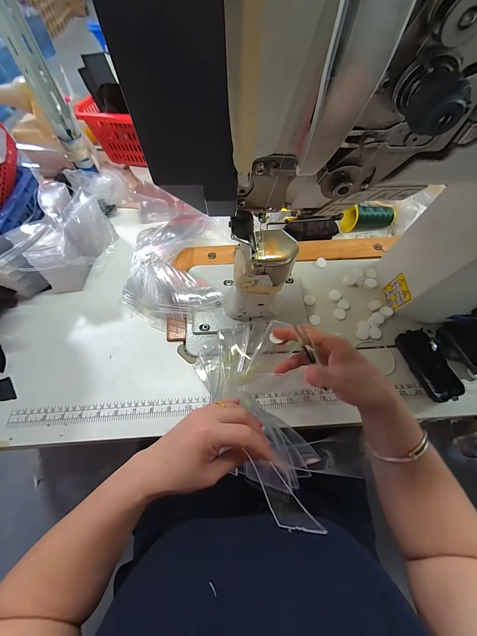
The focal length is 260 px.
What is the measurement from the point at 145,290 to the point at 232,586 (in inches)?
15.50

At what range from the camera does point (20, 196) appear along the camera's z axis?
0.53 meters

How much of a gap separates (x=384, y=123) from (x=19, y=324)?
0.58 m

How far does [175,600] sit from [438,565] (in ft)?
0.84

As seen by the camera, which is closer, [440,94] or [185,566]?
[440,94]

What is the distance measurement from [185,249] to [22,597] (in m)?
0.47

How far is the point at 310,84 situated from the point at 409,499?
39.6 cm

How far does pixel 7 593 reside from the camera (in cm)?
25.1

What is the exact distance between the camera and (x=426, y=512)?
29.1cm

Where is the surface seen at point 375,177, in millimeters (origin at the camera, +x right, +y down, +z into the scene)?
(93, -96, 169)

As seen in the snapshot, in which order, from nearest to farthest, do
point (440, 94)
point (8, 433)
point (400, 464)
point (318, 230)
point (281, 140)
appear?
1. point (440, 94)
2. point (281, 140)
3. point (400, 464)
4. point (8, 433)
5. point (318, 230)

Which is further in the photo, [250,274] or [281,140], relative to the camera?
[250,274]

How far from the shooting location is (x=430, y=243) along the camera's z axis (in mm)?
372

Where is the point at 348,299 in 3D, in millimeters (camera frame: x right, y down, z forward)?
(203, -36, 474)

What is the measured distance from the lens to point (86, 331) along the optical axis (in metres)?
0.45

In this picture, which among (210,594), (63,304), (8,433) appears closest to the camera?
(210,594)

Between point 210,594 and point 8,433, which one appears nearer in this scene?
point 210,594

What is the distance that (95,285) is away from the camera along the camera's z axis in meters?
0.49

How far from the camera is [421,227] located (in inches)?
15.08

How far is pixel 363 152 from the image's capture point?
15.1cm

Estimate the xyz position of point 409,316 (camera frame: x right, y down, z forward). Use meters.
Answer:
(0.296, -0.004, 0.448)

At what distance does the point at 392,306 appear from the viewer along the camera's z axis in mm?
461

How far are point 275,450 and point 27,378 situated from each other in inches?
15.59
